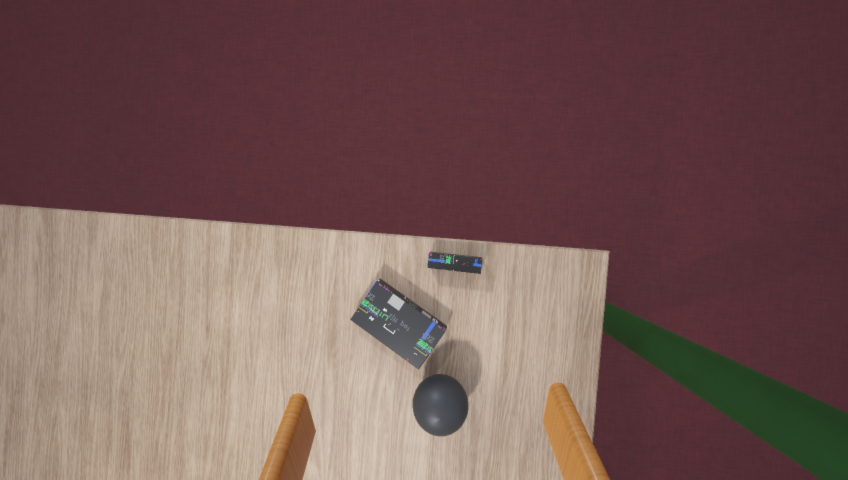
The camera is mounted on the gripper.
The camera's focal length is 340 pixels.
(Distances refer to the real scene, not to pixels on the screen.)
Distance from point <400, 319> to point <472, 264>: 10 cm
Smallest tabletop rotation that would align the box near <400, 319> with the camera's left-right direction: 34 degrees
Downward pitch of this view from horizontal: 83 degrees
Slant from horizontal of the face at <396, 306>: 0 degrees
